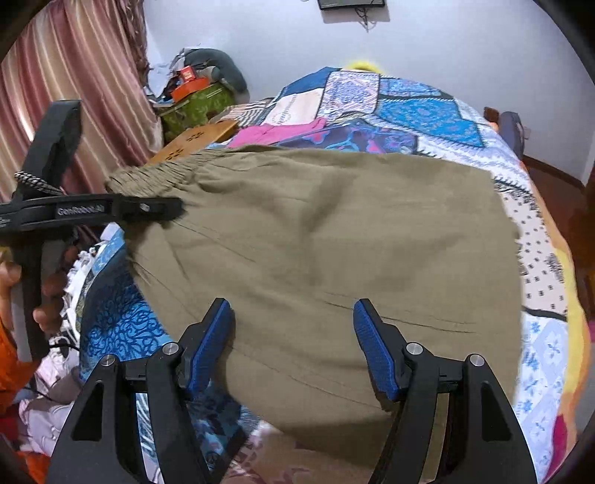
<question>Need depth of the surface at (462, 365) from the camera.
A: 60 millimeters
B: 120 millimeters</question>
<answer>A: 60 millimeters</answer>
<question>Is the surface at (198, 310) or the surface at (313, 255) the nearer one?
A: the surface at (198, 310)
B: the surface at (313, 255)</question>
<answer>A: the surface at (198, 310)</answer>
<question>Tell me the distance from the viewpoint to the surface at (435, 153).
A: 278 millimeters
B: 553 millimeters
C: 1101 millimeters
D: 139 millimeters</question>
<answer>A: 278 millimeters</answer>
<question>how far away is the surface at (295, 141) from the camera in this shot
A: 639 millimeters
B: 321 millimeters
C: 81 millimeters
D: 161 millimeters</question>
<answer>B: 321 millimeters</answer>
